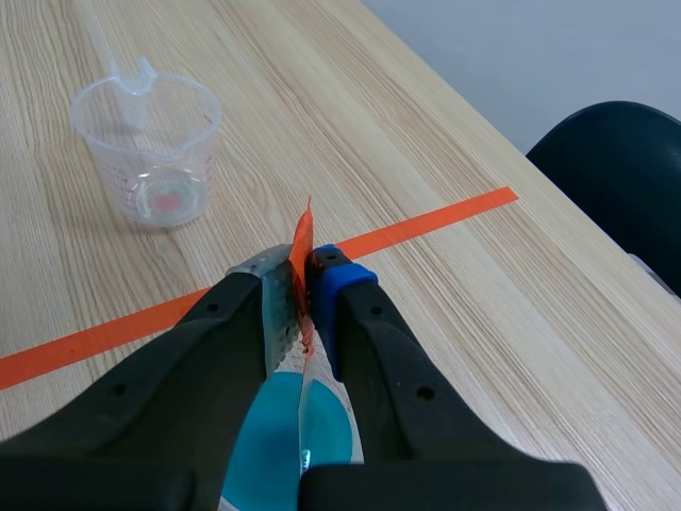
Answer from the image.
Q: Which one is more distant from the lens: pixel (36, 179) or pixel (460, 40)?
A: pixel (460, 40)
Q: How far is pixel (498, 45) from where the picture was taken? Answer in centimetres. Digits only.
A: 84.7
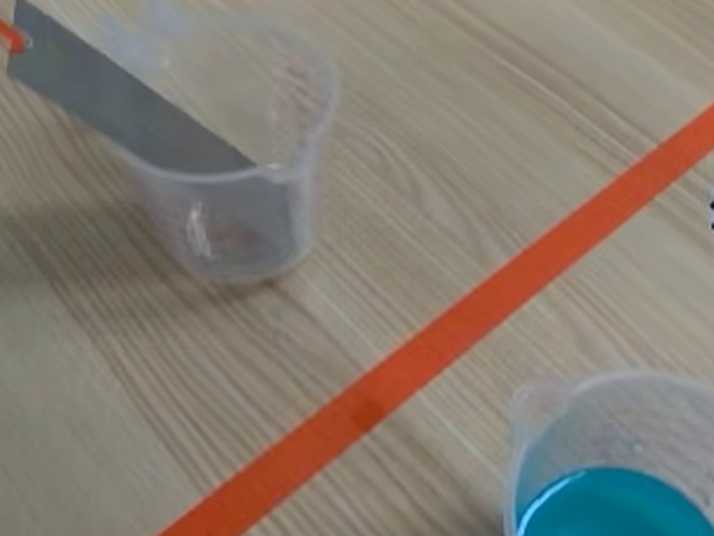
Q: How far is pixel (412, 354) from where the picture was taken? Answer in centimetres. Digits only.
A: 38.7
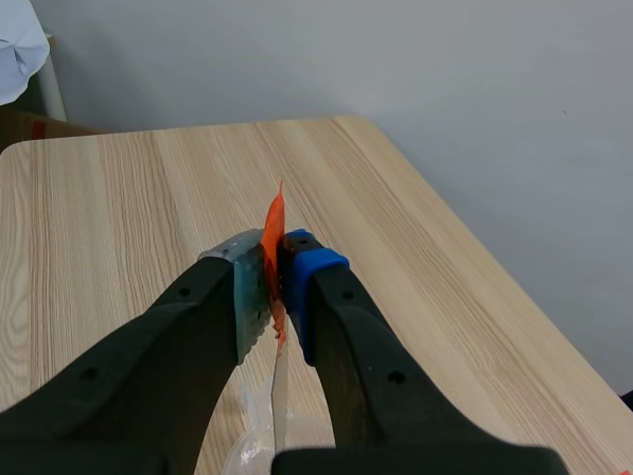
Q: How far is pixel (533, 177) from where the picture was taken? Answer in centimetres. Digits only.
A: 79.8
